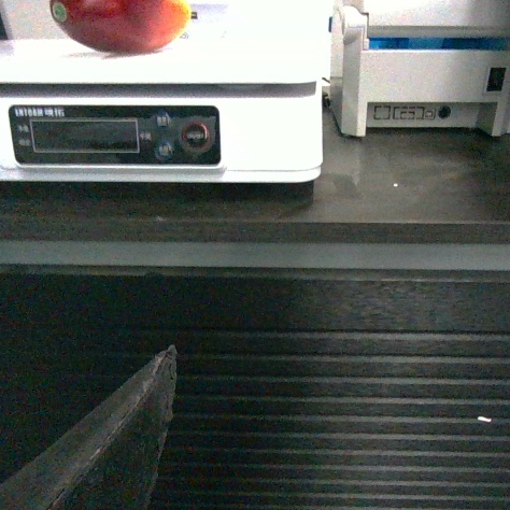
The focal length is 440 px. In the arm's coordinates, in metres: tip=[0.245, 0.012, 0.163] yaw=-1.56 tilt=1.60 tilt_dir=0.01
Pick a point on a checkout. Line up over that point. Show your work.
Checkout: pixel (300, 364)
Spot straight below the gripper: (337, 490)
Gap right in the image ≈ -0.015 m
Gap up in the image ≈ 0.178 m
Image right, in the arm's axes = (cos(yaw), sin(yaw)) = (cos(-1.56), sin(-1.56)) = (0.011, -1.000)
Image up, in the arm's axes = (-sin(yaw), cos(yaw)) = (1.000, 0.011)
Move = gap right × image right + gap up × image up = -0.015 × (0.011, -1.000) + 0.178 × (1.000, 0.011) = (0.178, 0.017) m
Target = tip + move = (0.245, 0.012) + (0.178, 0.017) = (0.423, 0.029) m
Length of the move = √(0.178² + 0.017²) = 0.179 m
Lined up to begin with (within 0.02 m)? 0.179 ≥ 0.02, so no
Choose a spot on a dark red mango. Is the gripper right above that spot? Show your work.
Dark red mango: pixel (121, 20)
Spot straight below the gripper: (337, 490)
Gap right in the image ≈ -0.143 m
Gap up in the image ≈ 0.265 m
Image right, in the arm's axes = (cos(yaw), sin(yaw)) = (cos(-1.56), sin(-1.56)) = (0.011, -1.000)
Image up, in the arm's axes = (-sin(yaw), cos(yaw)) = (1.000, 0.011)
Move = gap right × image right + gap up × image up = -0.143 × (0.011, -1.000) + 0.265 × (1.000, 0.011) = (0.263, 0.146) m
Target = tip + move = (0.245, 0.012) + (0.263, 0.146) = (0.508, 0.158) m
Length of the move = √(0.263² + 0.146²) = 0.301 m
Lined up (within 0.02 m)? 0.301 ≥ 0.02, so no
